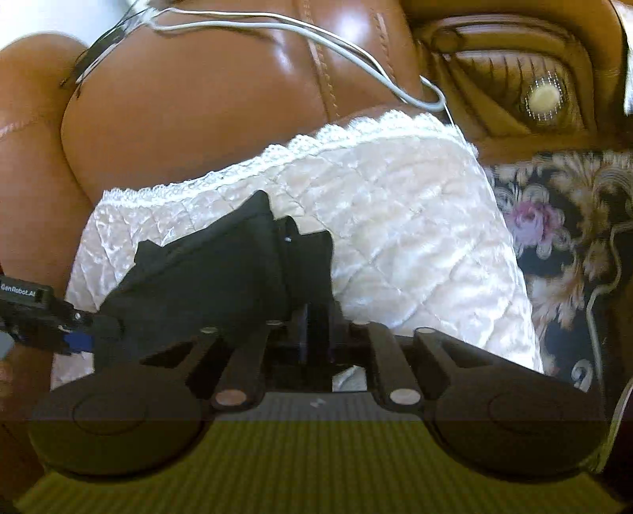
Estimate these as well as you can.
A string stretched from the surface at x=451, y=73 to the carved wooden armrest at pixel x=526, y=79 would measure 152 millimeters.
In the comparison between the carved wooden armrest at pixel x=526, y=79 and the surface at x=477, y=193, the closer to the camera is the surface at x=477, y=193.
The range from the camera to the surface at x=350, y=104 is 272 millimeters.
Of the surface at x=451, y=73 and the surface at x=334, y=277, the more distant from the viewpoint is the surface at x=451, y=73.
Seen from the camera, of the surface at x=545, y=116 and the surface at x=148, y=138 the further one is the surface at x=545, y=116.
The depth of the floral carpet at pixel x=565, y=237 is 465 millimeters.
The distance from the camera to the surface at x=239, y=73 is 265 millimeters.
